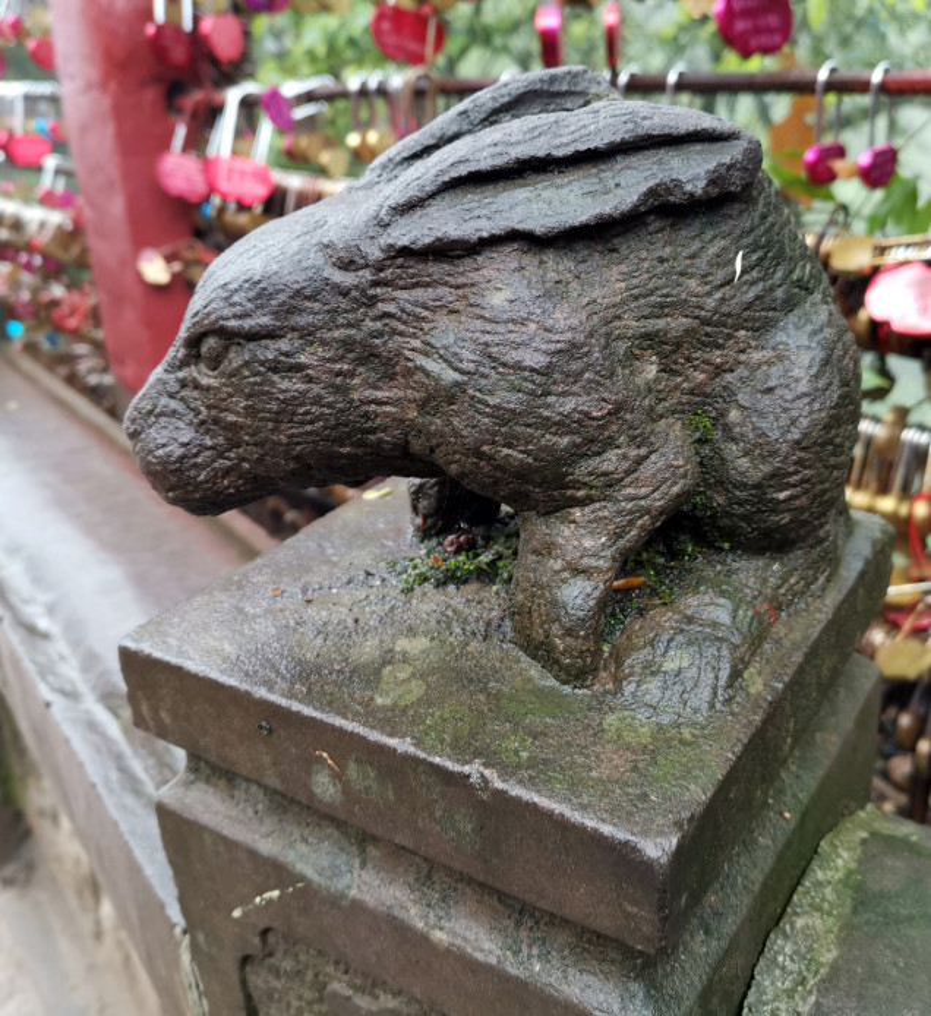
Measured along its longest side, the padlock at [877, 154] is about 7.2 cm.
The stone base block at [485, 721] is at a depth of 56.4 cm.
